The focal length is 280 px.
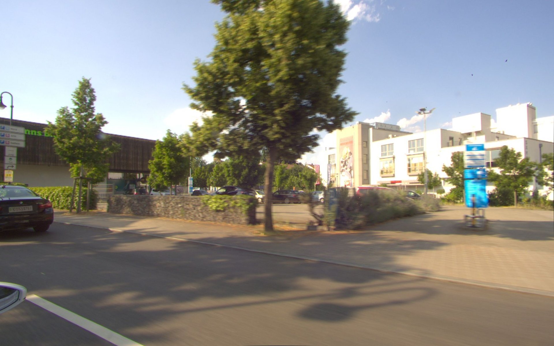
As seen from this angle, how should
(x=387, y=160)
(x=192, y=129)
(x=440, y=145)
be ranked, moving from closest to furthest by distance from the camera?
(x=192, y=129), (x=440, y=145), (x=387, y=160)

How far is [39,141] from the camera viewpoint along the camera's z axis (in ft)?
125

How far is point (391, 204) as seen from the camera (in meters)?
12.5

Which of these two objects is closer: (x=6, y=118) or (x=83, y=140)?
(x=83, y=140)

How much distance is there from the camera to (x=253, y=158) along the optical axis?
30.4ft

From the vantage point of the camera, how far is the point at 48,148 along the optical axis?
126 ft

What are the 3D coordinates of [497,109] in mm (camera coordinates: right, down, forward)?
(45908, -13715, 59198)

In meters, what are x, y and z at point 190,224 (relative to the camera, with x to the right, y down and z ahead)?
(-2.92, 1.50, 9.51)

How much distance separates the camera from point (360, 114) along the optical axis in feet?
30.8

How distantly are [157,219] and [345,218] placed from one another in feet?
22.6

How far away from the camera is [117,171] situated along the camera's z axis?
163ft

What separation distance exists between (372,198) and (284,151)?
4133mm

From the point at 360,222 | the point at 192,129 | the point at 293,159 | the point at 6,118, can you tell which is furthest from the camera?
the point at 6,118

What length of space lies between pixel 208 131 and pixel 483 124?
188 feet

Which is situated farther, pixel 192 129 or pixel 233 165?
pixel 233 165

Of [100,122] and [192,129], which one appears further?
[100,122]

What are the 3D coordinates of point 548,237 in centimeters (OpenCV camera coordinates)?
(780, 165, 817)

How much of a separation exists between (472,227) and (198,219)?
30.8 ft

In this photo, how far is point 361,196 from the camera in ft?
33.4

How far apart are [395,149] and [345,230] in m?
54.8

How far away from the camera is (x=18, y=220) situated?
6.77 meters

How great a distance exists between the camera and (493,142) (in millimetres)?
42817

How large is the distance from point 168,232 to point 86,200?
8.88m
